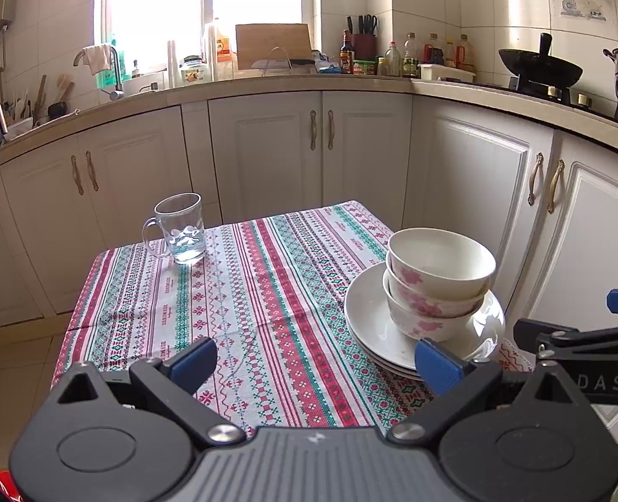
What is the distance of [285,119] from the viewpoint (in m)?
0.99

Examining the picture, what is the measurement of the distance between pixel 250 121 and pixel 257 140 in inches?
2.85

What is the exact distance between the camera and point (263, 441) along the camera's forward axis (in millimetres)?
52

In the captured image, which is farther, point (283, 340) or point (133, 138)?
point (133, 138)

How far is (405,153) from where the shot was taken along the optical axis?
1187mm

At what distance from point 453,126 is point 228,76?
0.98 m

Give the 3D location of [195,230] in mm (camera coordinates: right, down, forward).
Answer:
(-181, -34, 478)

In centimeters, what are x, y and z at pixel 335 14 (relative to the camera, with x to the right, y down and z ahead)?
(12.3, -118.4, 123.3)

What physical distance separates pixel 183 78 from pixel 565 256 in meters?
1.52

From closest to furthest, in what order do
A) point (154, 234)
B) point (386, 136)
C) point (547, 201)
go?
point (547, 201), point (154, 234), point (386, 136)

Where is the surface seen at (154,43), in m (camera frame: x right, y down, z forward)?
(-0.735, -0.995, 1.114)

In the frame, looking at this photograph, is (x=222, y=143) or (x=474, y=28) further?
(x=474, y=28)

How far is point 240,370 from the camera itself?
0.31m

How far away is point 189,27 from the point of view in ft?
3.74

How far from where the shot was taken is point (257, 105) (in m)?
0.94

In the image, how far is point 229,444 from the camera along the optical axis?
53mm

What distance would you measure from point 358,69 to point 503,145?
2.703ft

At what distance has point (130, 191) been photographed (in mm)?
932

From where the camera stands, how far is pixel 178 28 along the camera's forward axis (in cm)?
112.4

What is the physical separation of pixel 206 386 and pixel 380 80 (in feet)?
3.49

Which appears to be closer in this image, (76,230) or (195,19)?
(76,230)

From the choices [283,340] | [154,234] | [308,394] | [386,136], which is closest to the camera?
[308,394]

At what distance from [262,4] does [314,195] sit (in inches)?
41.90
